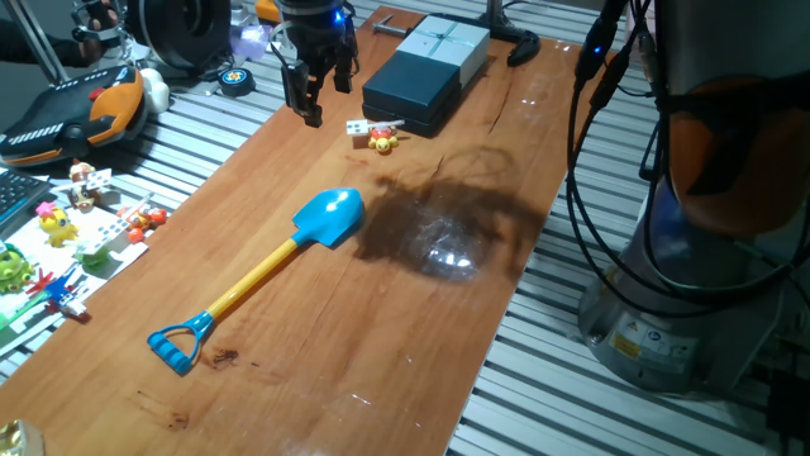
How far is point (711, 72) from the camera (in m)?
0.47
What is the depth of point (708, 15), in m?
0.46
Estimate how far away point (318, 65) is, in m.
0.76
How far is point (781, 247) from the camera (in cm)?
51.5
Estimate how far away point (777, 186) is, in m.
0.47
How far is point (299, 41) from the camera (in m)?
0.73
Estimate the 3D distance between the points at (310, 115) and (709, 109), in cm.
49.3
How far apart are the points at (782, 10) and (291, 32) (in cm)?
51.9
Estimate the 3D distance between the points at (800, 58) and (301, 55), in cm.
53.3
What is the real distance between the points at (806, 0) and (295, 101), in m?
0.55
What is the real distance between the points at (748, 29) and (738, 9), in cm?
1.7
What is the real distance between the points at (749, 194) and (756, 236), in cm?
4.4
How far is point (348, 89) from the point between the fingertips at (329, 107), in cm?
4.3
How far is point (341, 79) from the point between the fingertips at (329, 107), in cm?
4.7
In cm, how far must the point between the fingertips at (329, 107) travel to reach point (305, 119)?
5.8
